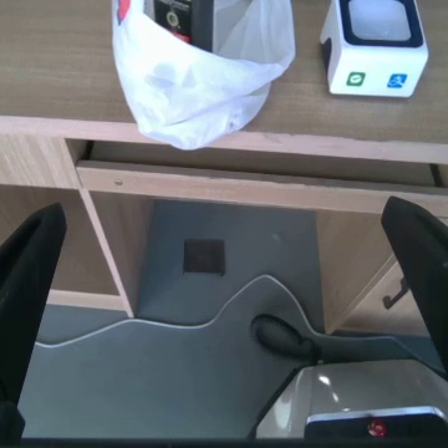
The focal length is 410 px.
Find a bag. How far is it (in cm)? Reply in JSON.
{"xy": [197, 69], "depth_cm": 37.4}
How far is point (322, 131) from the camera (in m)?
0.45
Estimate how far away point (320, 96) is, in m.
0.48
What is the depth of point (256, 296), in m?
1.10
